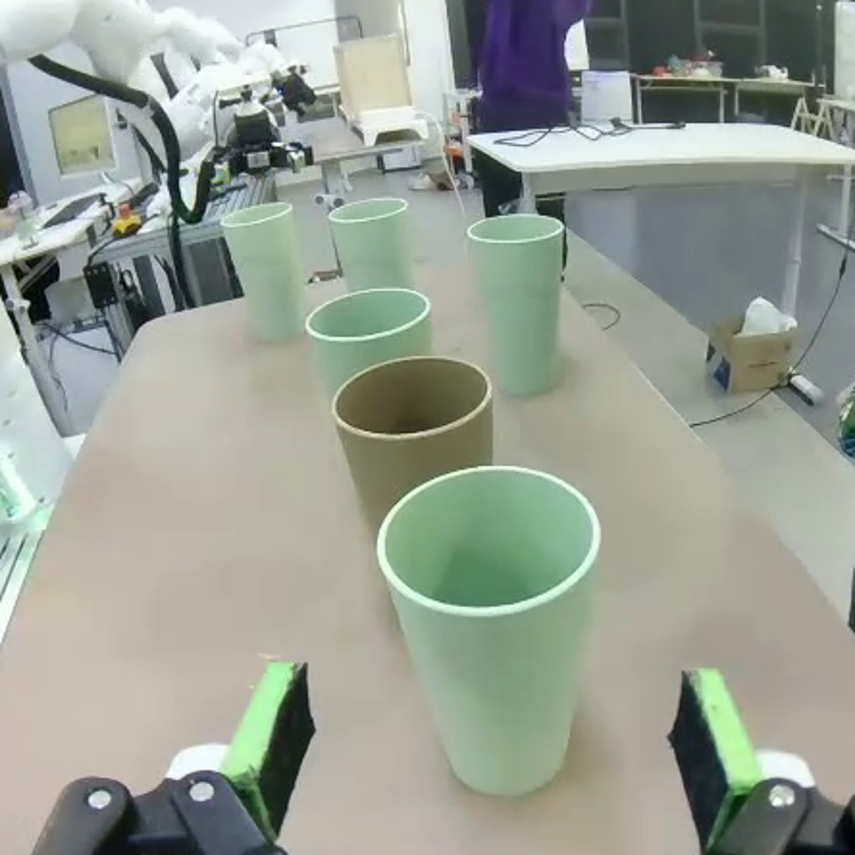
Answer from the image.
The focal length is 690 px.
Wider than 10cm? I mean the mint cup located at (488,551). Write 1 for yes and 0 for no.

0

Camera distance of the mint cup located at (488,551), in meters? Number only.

0.323

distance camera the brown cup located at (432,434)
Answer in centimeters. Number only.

33.4

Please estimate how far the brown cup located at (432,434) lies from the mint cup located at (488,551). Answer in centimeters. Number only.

6.3

